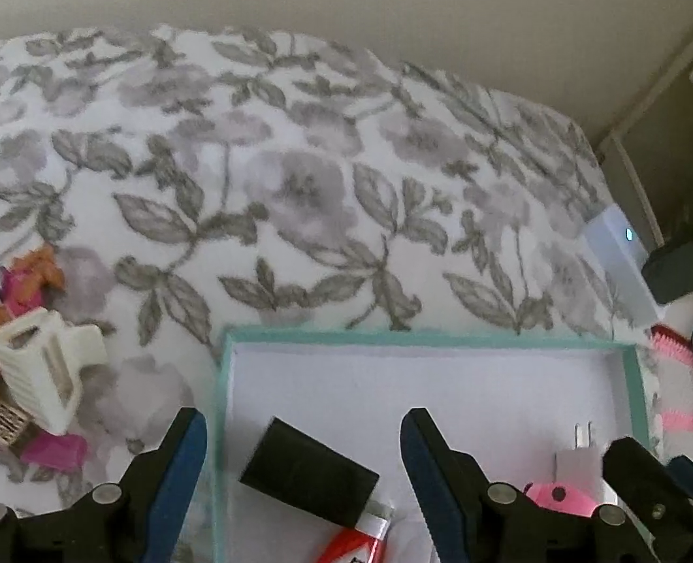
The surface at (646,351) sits 29.8 cm from the camera.
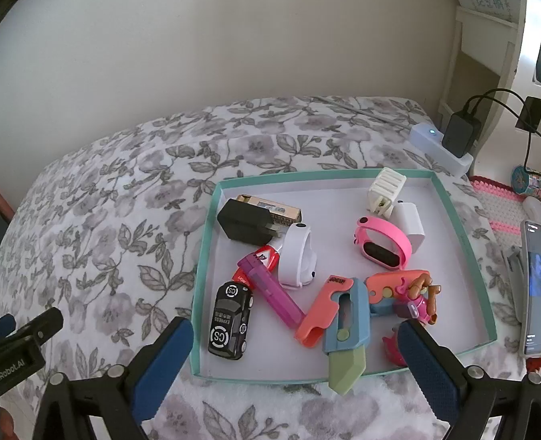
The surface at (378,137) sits 37.7 cm from the camera.
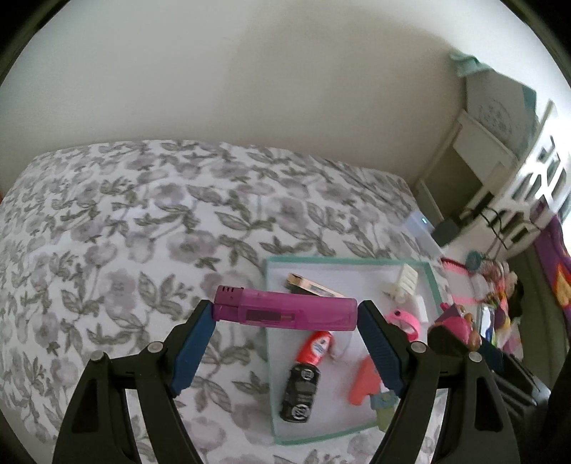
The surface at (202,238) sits 30.9 cm from the camera.
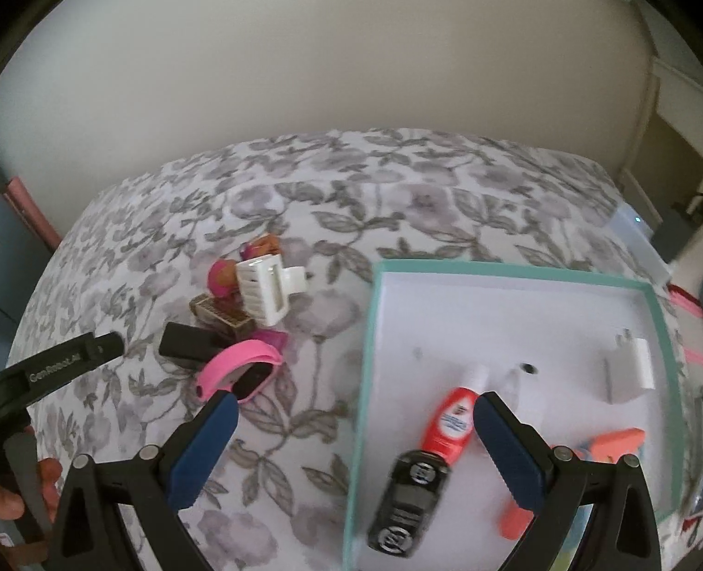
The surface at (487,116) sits 38.5 cm from the camera.
